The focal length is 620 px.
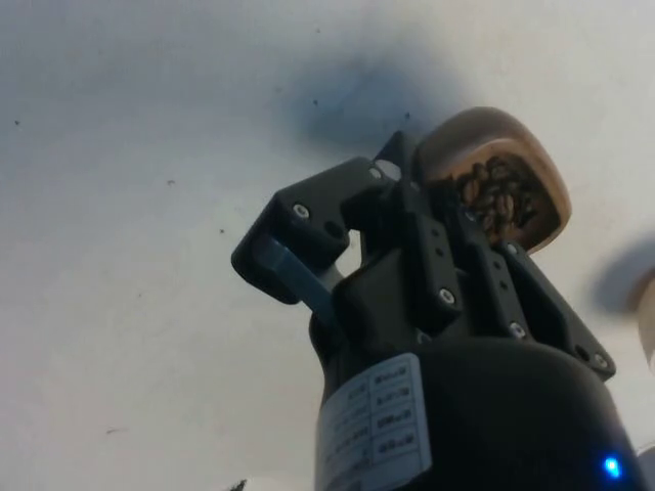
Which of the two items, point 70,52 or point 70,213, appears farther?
point 70,213

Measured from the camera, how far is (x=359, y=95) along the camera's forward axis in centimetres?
28.9

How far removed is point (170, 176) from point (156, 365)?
0.17 meters

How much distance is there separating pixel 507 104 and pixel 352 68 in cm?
8.5

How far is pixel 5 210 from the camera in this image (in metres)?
0.30

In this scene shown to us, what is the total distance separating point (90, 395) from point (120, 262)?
0.453 feet

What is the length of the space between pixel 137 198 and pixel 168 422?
0.758 feet

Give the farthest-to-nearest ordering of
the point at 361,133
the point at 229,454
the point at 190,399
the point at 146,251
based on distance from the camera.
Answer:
the point at 229,454
the point at 190,399
the point at 146,251
the point at 361,133

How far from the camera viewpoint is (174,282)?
1.186 ft

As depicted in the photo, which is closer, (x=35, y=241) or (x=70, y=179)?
(x=70, y=179)

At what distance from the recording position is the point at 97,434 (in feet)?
1.54

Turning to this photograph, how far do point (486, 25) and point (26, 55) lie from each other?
0.628ft

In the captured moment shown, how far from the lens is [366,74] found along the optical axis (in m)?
0.28

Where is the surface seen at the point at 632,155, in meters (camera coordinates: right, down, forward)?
(0.173, -0.057, 0.358)

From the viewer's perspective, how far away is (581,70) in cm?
30.4

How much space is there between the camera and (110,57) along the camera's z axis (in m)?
0.25

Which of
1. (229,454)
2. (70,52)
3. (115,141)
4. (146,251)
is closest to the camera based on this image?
(70,52)

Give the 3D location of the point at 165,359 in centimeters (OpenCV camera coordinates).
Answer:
(-11.0, 6.9, 41.7)

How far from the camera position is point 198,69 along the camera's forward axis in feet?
0.86

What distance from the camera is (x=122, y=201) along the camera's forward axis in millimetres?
309

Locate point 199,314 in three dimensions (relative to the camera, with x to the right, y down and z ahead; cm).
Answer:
(-8.1, 3.6, 38.7)

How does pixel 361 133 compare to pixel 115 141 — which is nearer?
pixel 115 141

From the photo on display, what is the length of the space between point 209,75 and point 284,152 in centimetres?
5.5
